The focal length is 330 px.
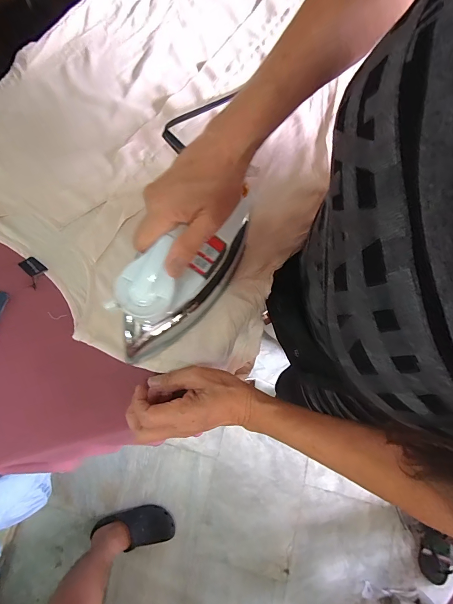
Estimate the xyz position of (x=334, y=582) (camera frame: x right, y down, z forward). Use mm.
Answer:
(333, 874, 981)

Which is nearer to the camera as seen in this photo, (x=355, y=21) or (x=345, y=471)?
(x=355, y=21)

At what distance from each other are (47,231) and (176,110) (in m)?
0.24

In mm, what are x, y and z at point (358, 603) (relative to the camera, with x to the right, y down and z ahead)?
(400, 922, 964)

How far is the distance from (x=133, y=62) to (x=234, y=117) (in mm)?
308

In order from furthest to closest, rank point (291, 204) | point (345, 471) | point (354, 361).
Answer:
point (291, 204) → point (345, 471) → point (354, 361)

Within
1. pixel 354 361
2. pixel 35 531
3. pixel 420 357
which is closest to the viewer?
pixel 420 357

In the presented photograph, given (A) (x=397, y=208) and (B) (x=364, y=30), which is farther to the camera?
(B) (x=364, y=30)

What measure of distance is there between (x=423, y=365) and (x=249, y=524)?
107.9 centimetres

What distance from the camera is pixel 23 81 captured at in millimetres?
454

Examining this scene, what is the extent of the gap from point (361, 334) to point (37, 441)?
0.35 m

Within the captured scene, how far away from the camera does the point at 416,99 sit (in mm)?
177

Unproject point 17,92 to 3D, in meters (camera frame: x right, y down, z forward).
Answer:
(-0.287, -0.283, 0.450)

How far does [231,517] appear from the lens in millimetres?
1026

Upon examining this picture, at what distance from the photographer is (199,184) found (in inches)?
10.84

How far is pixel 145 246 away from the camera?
0.29m

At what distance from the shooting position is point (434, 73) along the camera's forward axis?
16.9 centimetres

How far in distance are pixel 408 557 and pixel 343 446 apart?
1.09m

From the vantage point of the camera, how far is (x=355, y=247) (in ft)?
0.70

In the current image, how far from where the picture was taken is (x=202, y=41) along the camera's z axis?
506mm

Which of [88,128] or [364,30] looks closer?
[364,30]

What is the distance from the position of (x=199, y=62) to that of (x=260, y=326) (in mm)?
381

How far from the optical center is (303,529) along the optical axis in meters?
1.03
